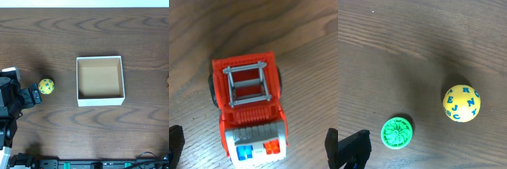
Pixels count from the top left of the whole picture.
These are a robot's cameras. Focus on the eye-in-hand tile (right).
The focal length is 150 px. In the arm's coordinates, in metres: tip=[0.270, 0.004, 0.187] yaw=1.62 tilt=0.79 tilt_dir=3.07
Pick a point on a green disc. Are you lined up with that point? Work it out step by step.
Green disc: pixel (396, 133)
Spot straight below the gripper: (426, 137)
Gap right in the picture ≈ -0.052 m
Gap up in the picture ≈ 0.006 m
Picture right, in the arm's axes = (cos(yaw), sin(yaw)) = (cos(1.62), sin(1.62)) = (-0.049, 0.999)
Picture up, in the arm's axes = (-sin(yaw), cos(yaw)) = (-0.999, -0.049)
Move = gap right × picture right + gap up × picture up = -0.052 × (-0.049, 0.999) + 0.006 × (-0.999, -0.049) = (-0.003, -0.052) m
New position = tip + move = (0.270, 0.004) + (-0.003, -0.052) = (0.267, -0.048) m
Length of the move = √((-0.003)² + (-0.052)²) = 0.052 m
Lined up (within 0.02 m)? 0.052 ≥ 0.02, so no
